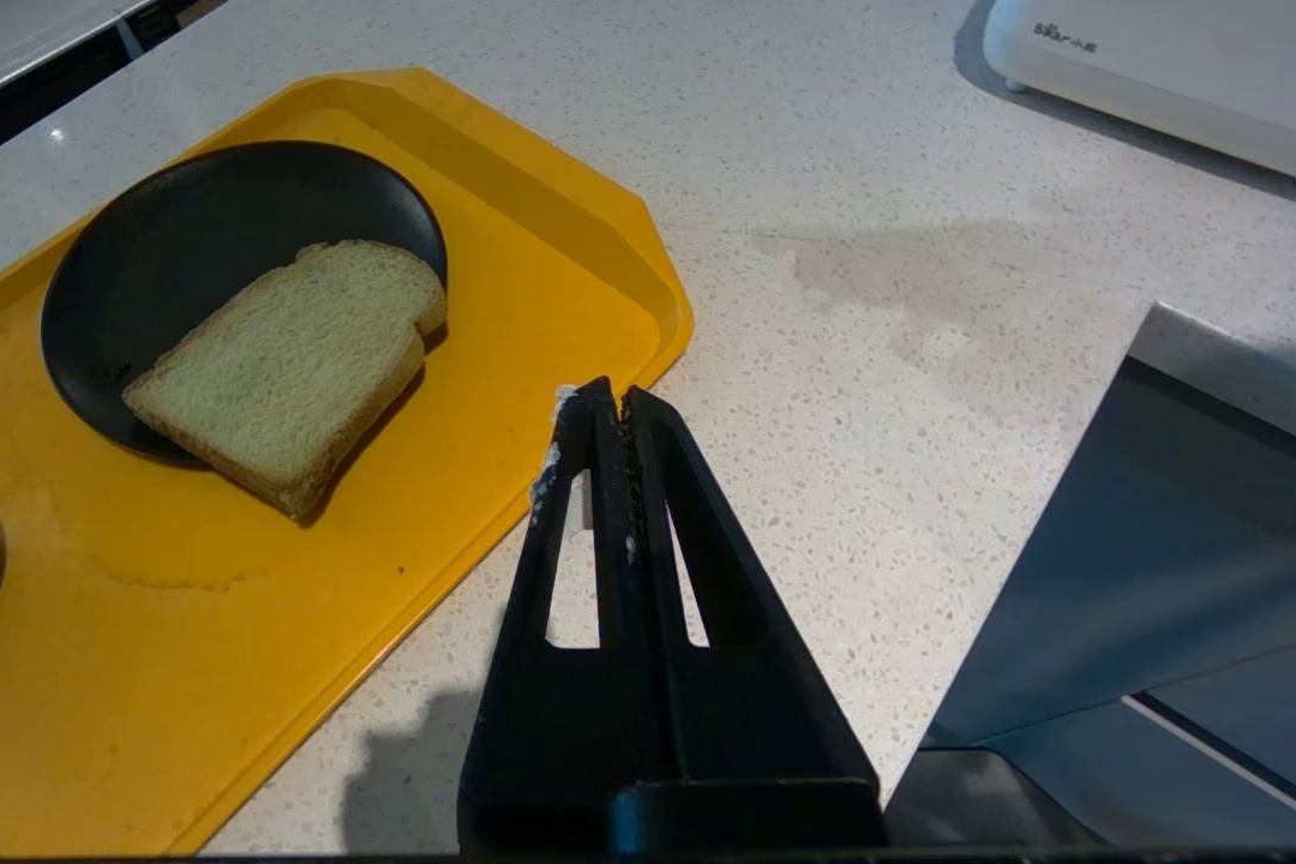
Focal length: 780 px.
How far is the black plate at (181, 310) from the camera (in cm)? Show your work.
Physical span: about 20.0 cm
Edges: (61, 396), (385, 166)
Span in pixels = sqrt((385 - 61)^2 + (396 - 166)^2) = 397 px
Distance from the camera = focal length * physical span / span in pixels = 780 * 20.0 / 397 = 39.3 cm
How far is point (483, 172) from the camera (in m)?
0.436
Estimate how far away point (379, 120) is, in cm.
46.8
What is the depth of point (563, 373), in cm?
38.6
